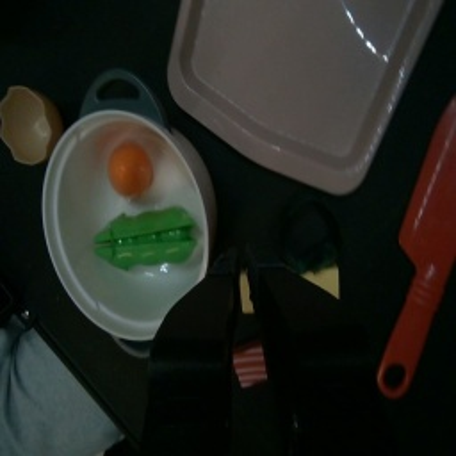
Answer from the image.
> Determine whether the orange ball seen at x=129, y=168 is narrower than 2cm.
Nope.
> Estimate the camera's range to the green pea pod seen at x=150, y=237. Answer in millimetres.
About 214mm.
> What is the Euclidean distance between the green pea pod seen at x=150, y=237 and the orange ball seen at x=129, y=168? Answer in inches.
Around 1.7in, point to point.
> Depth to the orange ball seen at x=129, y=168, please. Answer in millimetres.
It's roughly 211mm from the lens.
